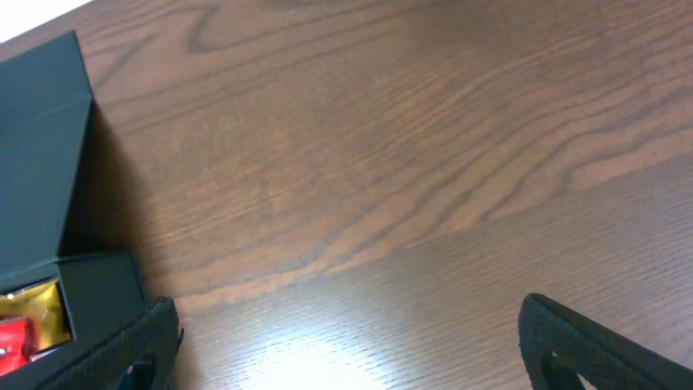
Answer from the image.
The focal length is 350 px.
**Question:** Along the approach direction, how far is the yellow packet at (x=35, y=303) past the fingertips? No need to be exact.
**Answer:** Close to 18cm.

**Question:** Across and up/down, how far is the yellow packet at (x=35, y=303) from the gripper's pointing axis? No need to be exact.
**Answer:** It's 29cm to the left and 16cm down in the gripper's frame.

